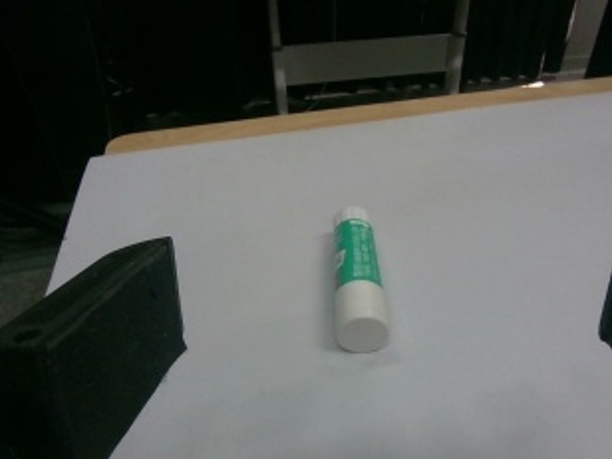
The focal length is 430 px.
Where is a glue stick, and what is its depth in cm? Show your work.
Location: (362, 332)
Edge pixels: (337, 280), (381, 279)
Span in the image = sqrt((381 - 337)^2 + (280 - 279)^2) = 44 px
True span ≈ 2.3 cm
Depth = focal length * true span / span in the image = 430 * 2.3 / 44 = 22.5 cm
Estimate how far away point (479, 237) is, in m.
0.291
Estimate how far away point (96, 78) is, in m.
1.203
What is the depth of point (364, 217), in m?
0.270
